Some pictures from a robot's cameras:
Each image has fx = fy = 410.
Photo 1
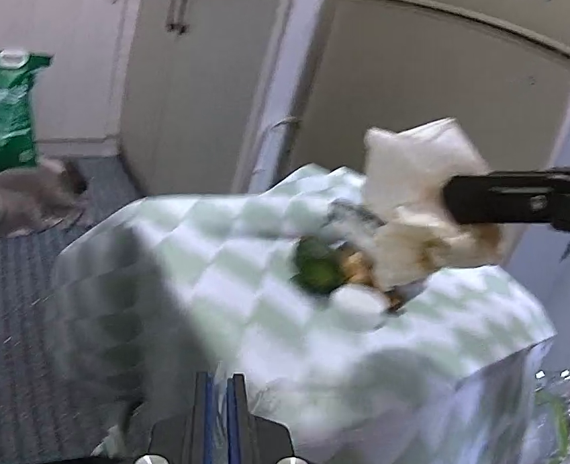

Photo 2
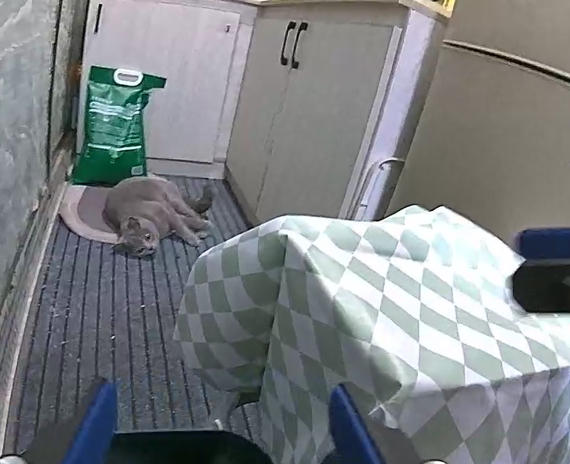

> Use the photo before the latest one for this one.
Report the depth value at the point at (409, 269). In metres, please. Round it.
0.14
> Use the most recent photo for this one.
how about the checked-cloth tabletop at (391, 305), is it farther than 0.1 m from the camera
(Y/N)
Y
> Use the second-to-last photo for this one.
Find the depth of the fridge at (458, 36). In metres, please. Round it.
0.42
